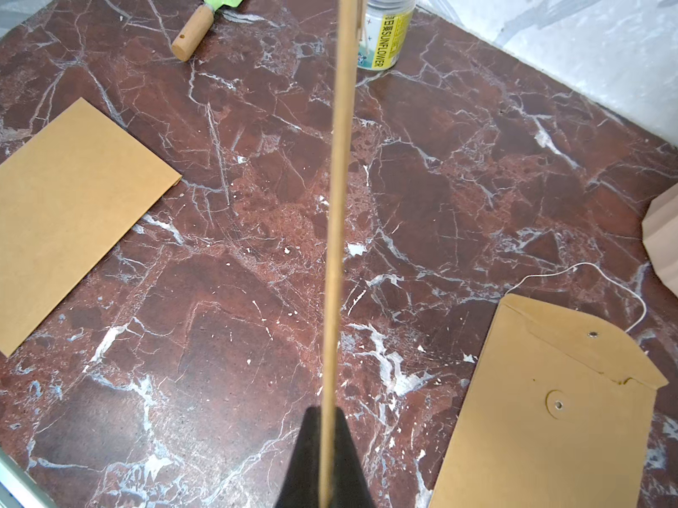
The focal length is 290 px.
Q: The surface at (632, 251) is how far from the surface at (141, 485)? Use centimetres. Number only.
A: 57.0
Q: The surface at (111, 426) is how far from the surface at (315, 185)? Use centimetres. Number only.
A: 30.3
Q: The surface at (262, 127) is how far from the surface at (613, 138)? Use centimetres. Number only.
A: 47.0
